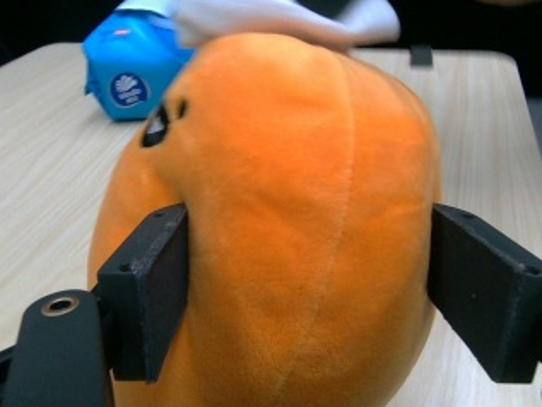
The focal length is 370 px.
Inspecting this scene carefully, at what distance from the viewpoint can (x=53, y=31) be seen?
1.227m

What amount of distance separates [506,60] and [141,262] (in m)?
0.408

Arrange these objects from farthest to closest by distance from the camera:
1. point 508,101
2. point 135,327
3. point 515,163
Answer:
point 508,101, point 515,163, point 135,327

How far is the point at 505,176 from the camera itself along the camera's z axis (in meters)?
0.232

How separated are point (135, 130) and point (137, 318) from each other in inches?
11.29

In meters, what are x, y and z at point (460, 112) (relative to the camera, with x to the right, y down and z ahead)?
(0.151, -0.073, 0.292)

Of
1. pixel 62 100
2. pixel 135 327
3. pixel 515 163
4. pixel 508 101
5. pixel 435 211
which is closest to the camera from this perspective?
pixel 135 327

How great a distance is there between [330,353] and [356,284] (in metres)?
0.014

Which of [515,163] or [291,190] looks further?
[515,163]

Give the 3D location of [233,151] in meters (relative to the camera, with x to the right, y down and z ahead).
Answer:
(-0.008, -0.011, 0.077)

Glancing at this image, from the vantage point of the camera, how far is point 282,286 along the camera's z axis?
0.238 feet

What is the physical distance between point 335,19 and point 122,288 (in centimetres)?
9.0

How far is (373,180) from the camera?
2.95 inches

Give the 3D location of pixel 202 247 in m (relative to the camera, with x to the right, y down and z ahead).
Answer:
(-0.015, 0.009, 0.080)

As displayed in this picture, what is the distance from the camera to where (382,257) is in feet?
0.247

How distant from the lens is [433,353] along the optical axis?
155 millimetres

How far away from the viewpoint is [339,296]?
7.3 centimetres

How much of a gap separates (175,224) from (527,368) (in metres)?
0.075

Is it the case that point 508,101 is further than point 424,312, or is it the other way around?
point 508,101

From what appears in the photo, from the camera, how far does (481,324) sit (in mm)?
74

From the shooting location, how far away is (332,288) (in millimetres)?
72
